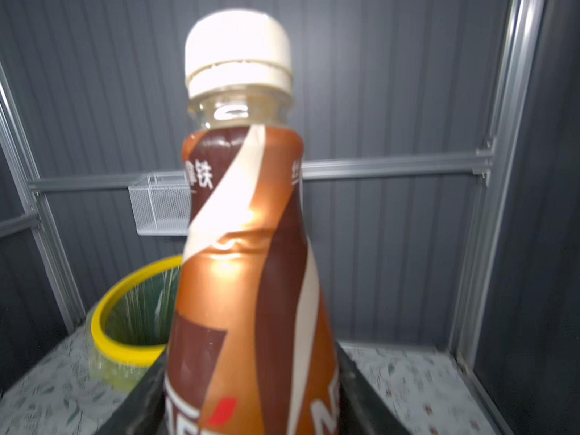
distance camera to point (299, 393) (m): 0.059
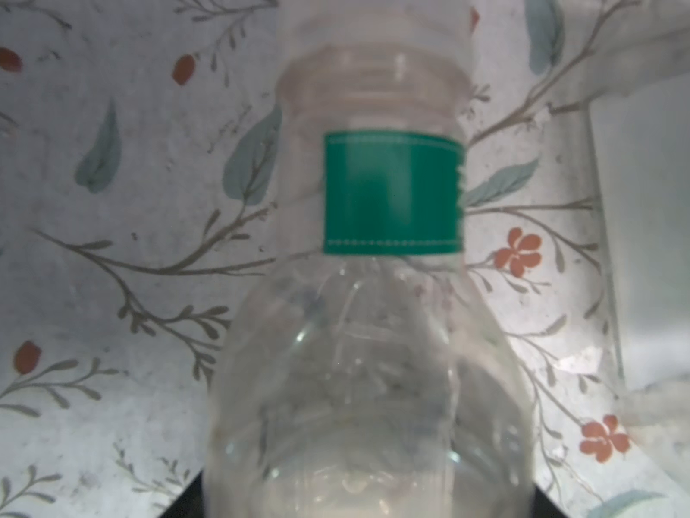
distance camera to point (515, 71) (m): 0.087
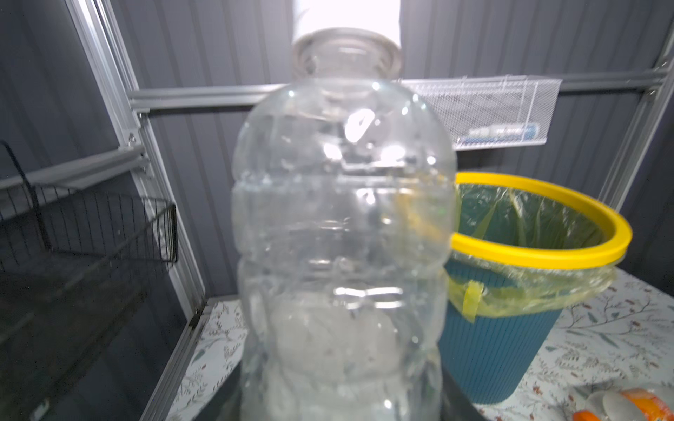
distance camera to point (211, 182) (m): 0.542
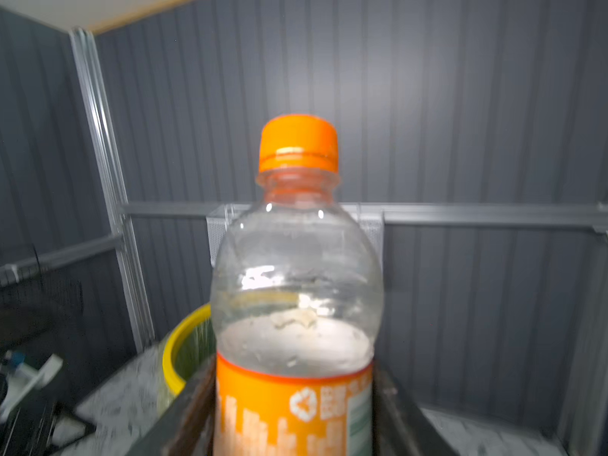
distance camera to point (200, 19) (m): 0.585
